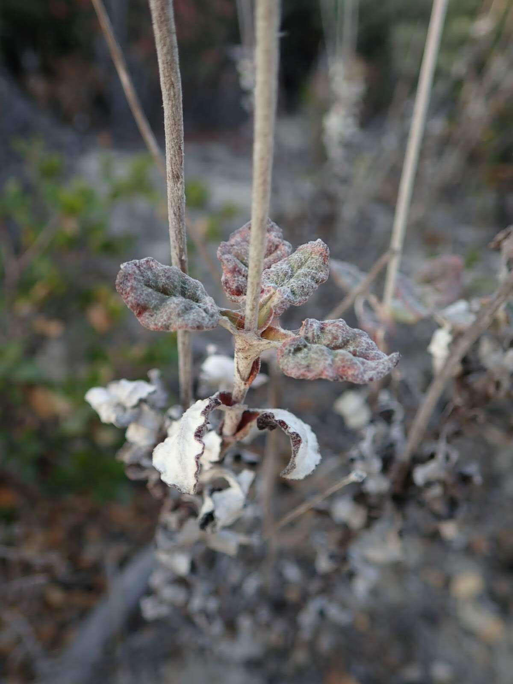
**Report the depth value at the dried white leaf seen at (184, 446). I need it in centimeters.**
10.3

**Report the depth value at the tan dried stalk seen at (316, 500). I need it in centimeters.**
14.7

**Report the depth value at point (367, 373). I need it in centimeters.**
9.2

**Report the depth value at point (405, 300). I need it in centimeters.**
15.2

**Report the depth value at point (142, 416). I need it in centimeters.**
13.4

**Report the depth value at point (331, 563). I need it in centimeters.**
19.1

